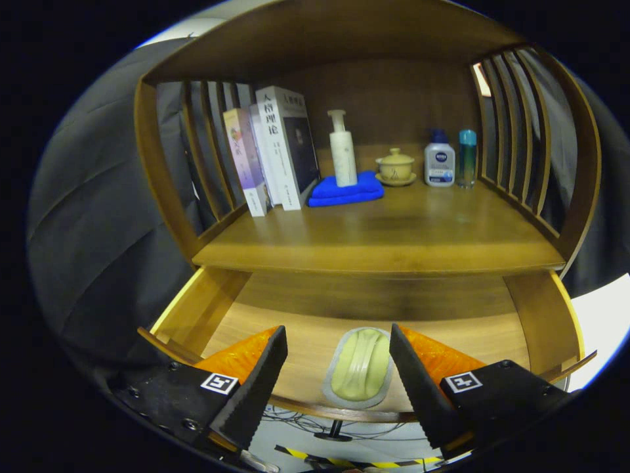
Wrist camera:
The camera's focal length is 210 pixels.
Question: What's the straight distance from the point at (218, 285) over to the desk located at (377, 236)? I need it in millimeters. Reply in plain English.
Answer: Somewhere around 266mm.

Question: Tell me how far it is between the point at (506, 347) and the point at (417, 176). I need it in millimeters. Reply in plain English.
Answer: 434mm

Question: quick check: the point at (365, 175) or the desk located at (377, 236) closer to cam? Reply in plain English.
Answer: The desk located at (377, 236), I think.

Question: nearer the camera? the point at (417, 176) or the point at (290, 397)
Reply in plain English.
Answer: I'd say the point at (290, 397).

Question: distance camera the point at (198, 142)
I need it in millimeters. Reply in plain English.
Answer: About 296mm.

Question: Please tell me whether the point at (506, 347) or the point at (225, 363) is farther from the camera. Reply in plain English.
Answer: Probably the point at (506, 347).

